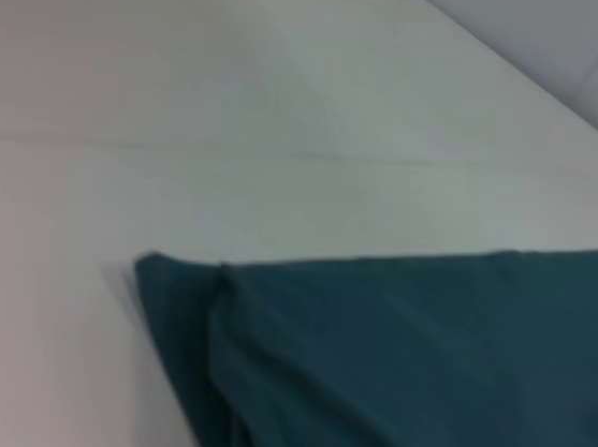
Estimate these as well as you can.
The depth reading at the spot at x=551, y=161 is 75.6 cm.
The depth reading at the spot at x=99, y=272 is 31.5 cm.
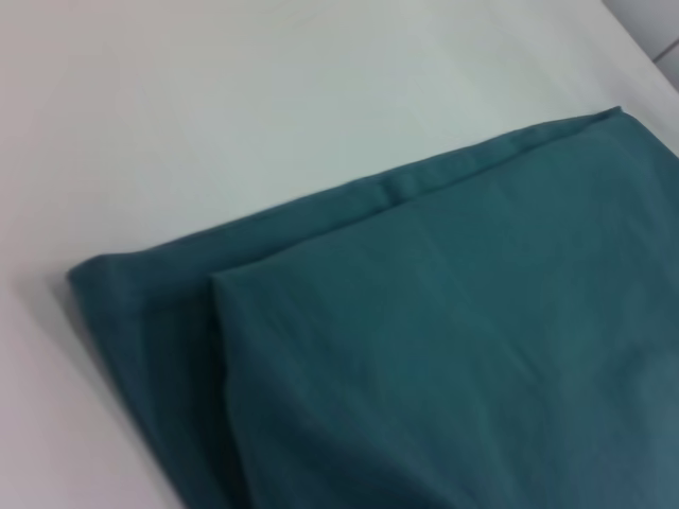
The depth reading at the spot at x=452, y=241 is 32.4 cm.
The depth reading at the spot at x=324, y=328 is 24.7 cm.
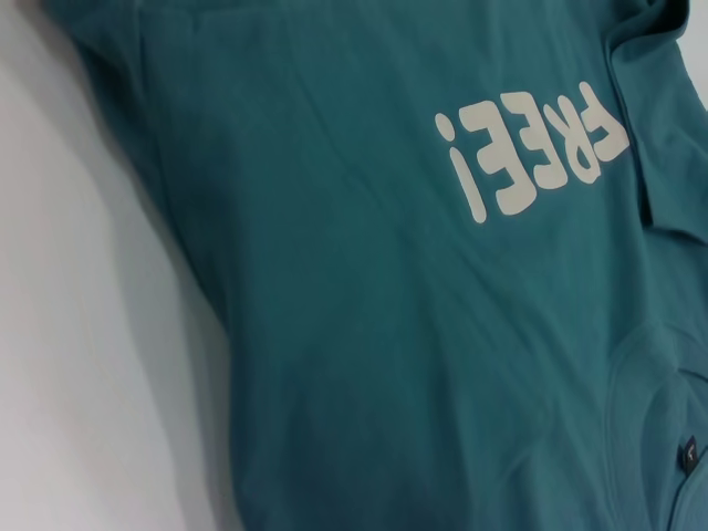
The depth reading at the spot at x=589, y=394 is 29.9 cm.
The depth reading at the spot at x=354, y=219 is 23.6 cm.
